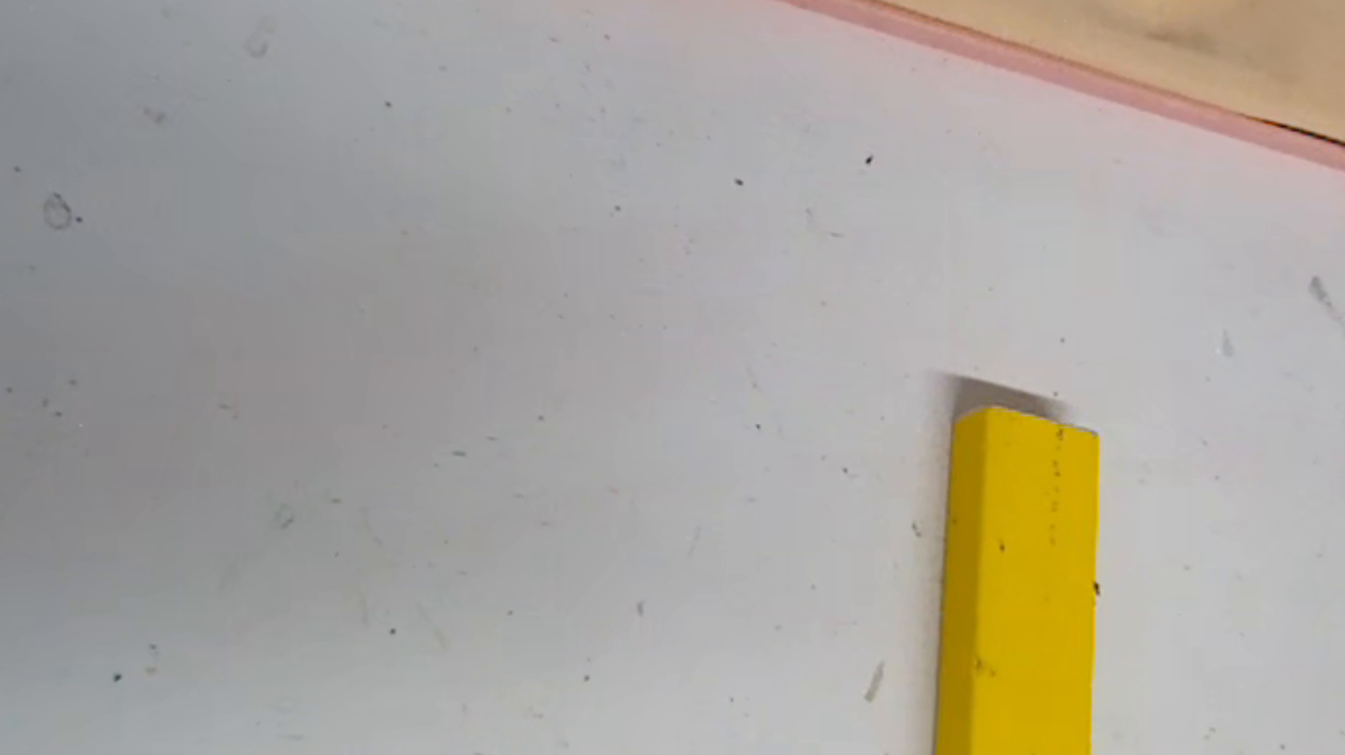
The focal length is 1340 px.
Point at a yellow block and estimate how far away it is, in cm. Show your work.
Location: (1027, 467)
Opposite edges: (938, 644), (1093, 652)
Apparent size = sqrt((1093 - 938)**2 + (652 - 644)**2) = 155 px
True size ~ 3.3 cm
Depth = focal length * true size / apparent size = 1340 * 3.3 / 155 = 28.5 cm
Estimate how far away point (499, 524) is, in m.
0.246
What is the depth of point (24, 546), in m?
0.213
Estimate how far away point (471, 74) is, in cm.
26.1
